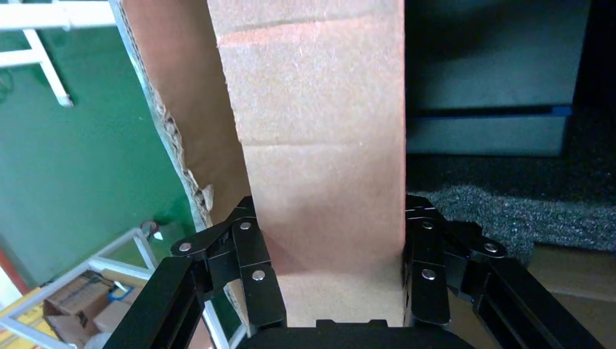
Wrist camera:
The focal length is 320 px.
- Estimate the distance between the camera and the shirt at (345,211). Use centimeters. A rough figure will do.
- I can't find the shirt in this picture.
